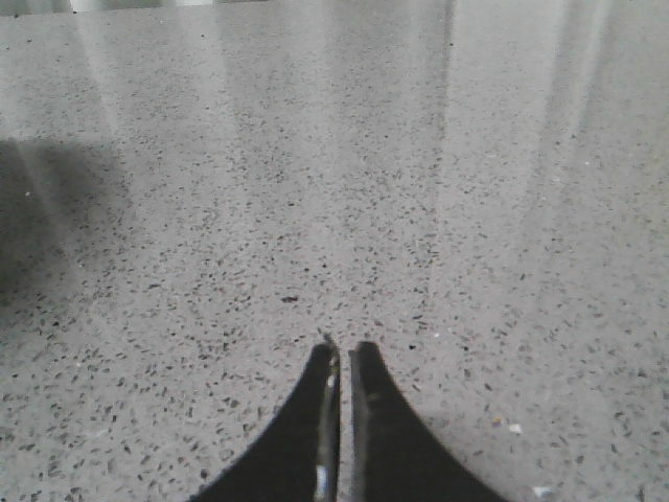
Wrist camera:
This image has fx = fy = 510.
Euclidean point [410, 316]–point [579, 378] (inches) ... 2.2
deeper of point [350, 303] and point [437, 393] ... point [350, 303]
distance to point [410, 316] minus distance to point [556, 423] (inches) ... 1.4
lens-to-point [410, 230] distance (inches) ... 8.8
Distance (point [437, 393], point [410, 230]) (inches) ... 3.3
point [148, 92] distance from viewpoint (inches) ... 14.6
